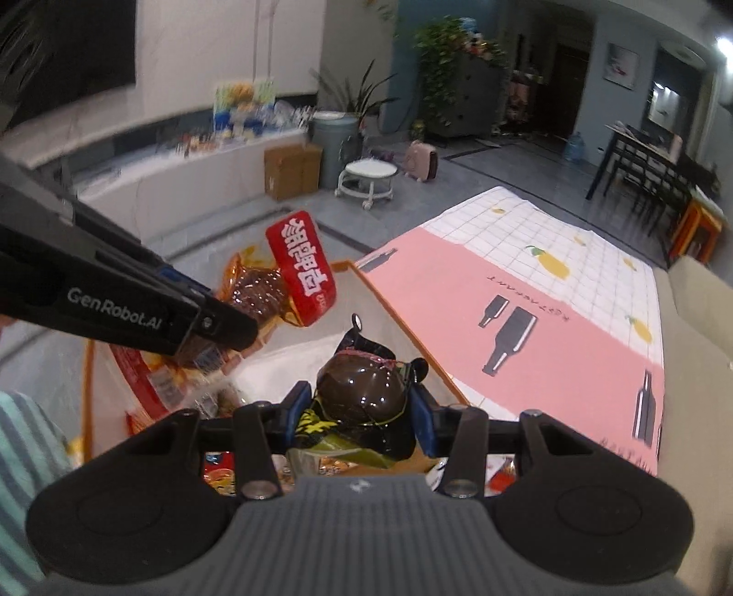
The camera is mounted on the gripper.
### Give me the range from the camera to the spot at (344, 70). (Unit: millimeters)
~1848 millimeters

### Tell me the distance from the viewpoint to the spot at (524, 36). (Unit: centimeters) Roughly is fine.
~332 centimeters

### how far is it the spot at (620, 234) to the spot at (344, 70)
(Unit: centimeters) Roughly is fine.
~233 centimeters

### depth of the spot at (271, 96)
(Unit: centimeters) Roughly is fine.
~157 centimeters

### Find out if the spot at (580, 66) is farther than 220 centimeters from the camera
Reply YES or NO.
YES

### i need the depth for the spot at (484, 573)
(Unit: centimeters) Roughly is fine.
~4 centimeters

